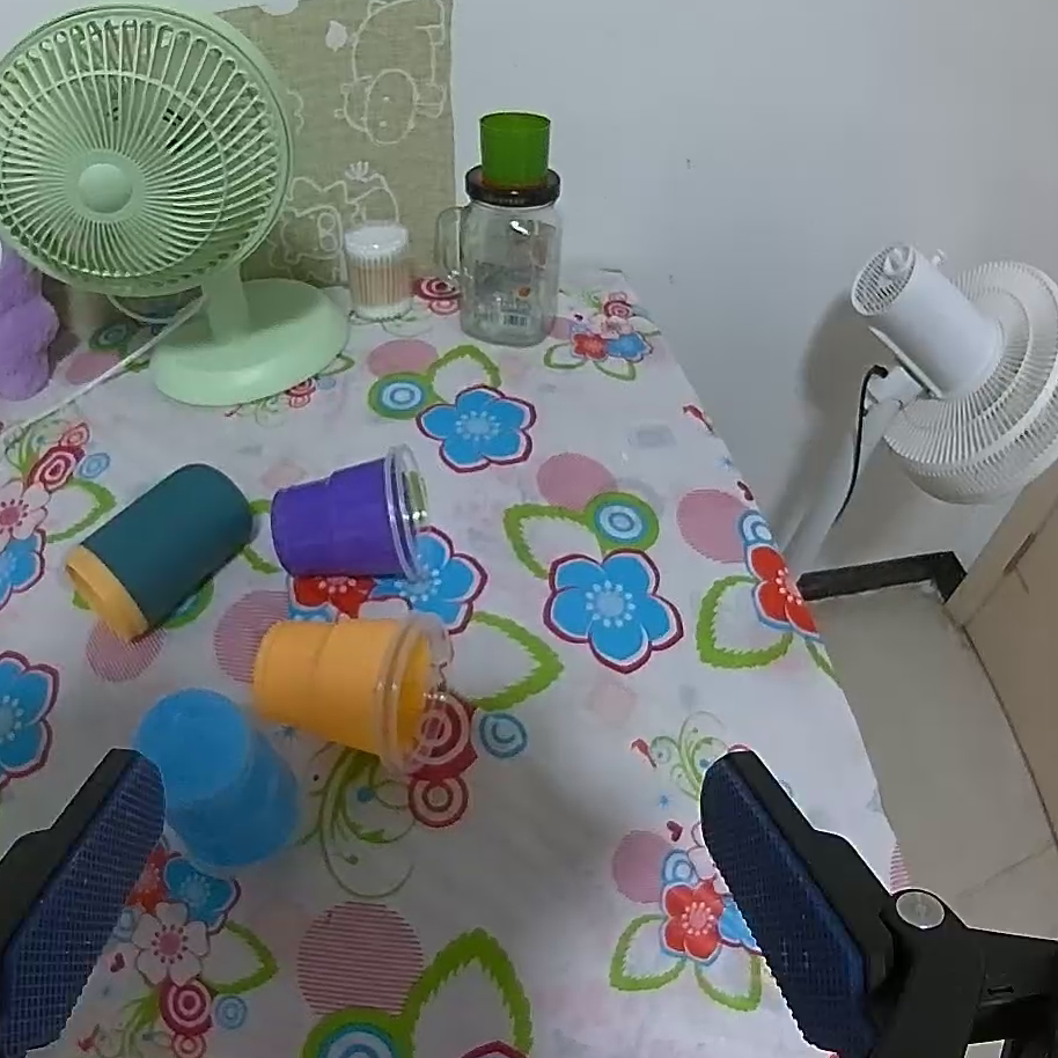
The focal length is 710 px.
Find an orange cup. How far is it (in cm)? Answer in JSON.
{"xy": [355, 682], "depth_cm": 31.4}
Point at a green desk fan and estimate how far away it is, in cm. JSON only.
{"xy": [131, 139], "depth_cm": 33.0}
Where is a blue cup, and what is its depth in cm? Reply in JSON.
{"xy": [234, 796], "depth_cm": 27.4}
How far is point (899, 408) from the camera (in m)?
0.642
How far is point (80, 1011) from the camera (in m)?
0.268
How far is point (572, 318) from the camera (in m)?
0.598
